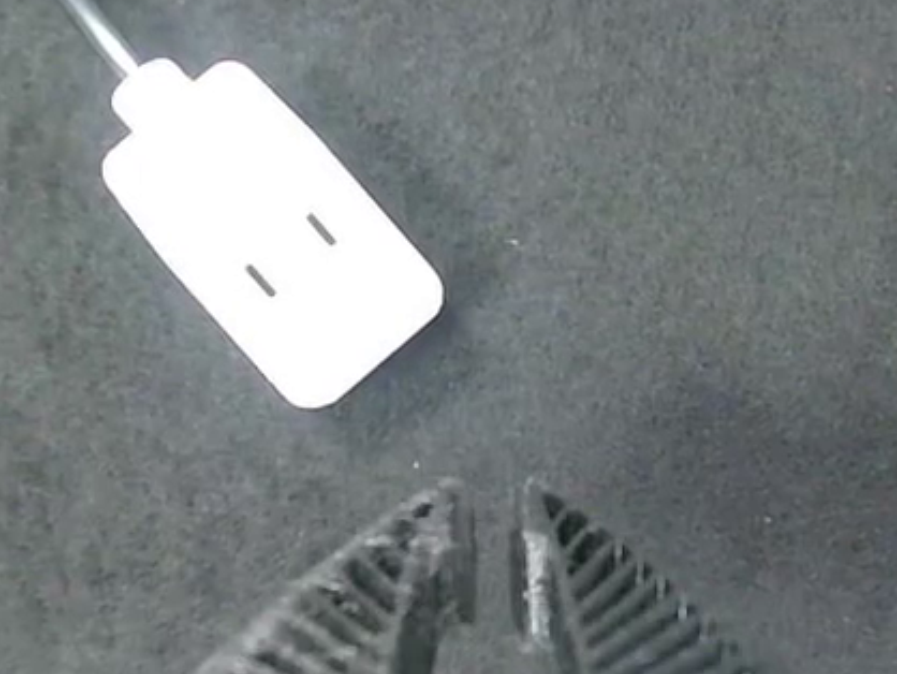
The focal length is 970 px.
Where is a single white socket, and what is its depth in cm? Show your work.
Position in the image: (277, 260)
Endpoints: (107, 190), (247, 66)
Span in pixels = √((247 - 107)² + (190 - 66)²) = 187 px
Real span ≈ 2.9 cm
Distance = focal length × real span / span in pixels = 970 × 2.9 / 187 = 15.0 cm
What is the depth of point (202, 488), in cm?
16.8
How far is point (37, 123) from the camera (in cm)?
16.4
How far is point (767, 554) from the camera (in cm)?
18.0
